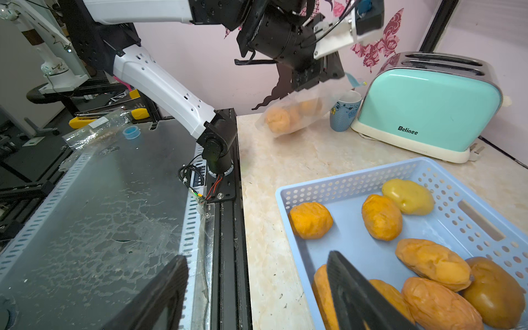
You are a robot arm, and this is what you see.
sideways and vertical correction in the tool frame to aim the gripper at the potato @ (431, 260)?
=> 26.0 centimetres to the right, 16.3 centimetres down
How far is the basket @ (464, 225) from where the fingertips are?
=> Around 44.3 centimetres
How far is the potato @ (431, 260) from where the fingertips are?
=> Around 33.1 centimetres
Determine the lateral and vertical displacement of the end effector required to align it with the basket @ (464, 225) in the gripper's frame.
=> 36.9 centimetres to the right, 15.9 centimetres down
